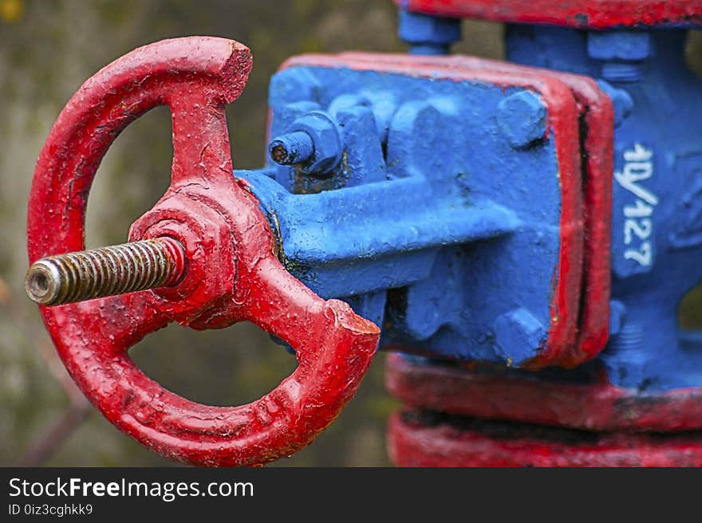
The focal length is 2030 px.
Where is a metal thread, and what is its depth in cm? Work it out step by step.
Pixel: (106, 271)
Endpoints: (25, 285), (184, 258)
Apparent size = √((184 - 25)² + (285 - 258)²) = 161 px
True size ≈ 7.0 cm
Distance = focal length · true size / apparent size = 2030 · 7.0 / 161 = 88.3 cm
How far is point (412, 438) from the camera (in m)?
1.187
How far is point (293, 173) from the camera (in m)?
1.004
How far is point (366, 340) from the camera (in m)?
0.885
